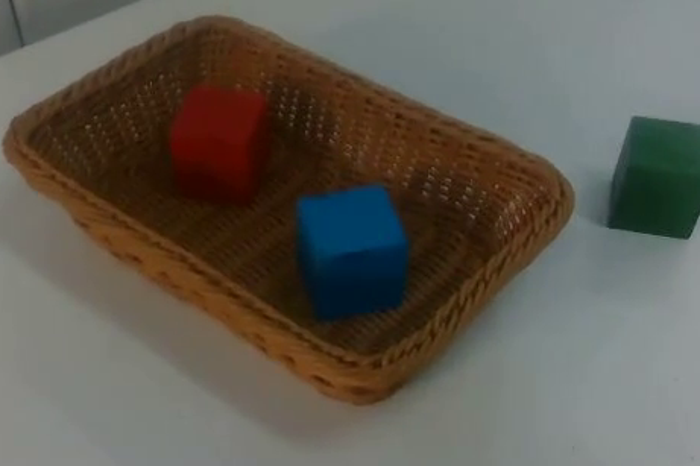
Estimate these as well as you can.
If the blue cube at (353, 249) were shoved straight toward the red cube at (217, 141), which way would it slide in the camera's view, left or right?
Left.
Was the camera aimed too far left to have the red cube at (217, 141) centred?
No.
If you edit the photo so the green cube at (661, 175) and the blue cube at (353, 249) trade places, would the blue cube at (353, 249) then be on the right or left of the green cube at (661, 175)?
Right.
Moving the green cube at (661, 175) the least distance sideways to touch a side border, which border, right or left, would it touch?
Right.
